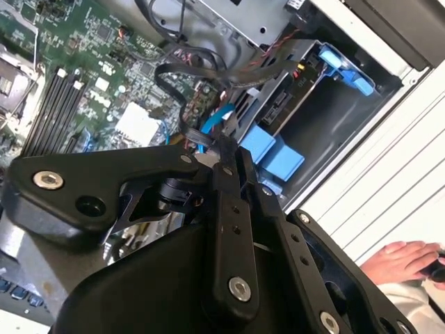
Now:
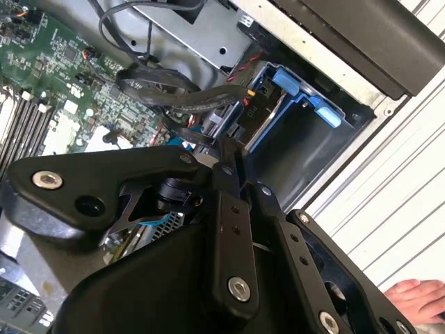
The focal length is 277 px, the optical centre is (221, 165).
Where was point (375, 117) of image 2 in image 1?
[402, 85]
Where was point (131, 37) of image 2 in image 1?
[160, 17]
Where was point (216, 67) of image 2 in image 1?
[256, 44]
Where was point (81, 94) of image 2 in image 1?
[113, 71]
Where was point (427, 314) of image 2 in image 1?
[412, 271]
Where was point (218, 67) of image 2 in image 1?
[258, 45]
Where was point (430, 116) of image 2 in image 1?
[426, 91]
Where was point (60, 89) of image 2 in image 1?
[92, 66]
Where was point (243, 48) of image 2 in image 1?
[280, 28]
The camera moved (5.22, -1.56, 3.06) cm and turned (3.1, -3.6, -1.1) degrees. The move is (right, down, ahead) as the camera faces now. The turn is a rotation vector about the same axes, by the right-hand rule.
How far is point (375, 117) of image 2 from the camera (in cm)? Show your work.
In image 1: (402, 85)
Lens distortion: small
With the camera's turn undone = (402, 85) rotated by (-3.1, 3.6, 1.1) degrees = (427, 102)
Shift in x = 427 - 375 = 52 px
Pixels from centre = 427 - 221 = 206 px
Depth = (focal length × move right - pixels from centre × move ahead) / shift = (277 × 5.22 - 206 × 3.06) / 52 = (1445.94 - 630.36) / 52 = 815.58 / 52 = 15.7 cm
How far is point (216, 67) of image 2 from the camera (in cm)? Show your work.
In image 1: (256, 44)
Lens distortion: small
With the camera's turn undone = (256, 44) rotated by (-3.1, 3.6, 1.1) degrees = (275, 61)
Shift in x = 275 - 216 = 59 px
Pixels from centre = 275 - 221 = 54 px
Depth = (focal length × move right - pixels from centre × move ahead) / shift = (277 × 5.22 - 54 × 3.06) / 59 = (1445.94 - 165.24) / 59 = 1280.7 / 59 = 21.7 cm
